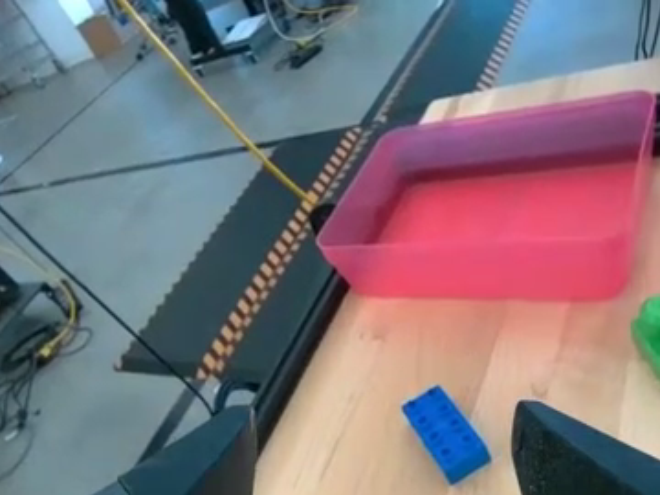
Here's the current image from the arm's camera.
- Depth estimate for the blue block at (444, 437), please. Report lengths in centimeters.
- ~39.0 centimeters.
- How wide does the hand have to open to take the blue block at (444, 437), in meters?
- ~0.035 meters.
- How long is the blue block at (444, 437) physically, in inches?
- ~2.6 inches.
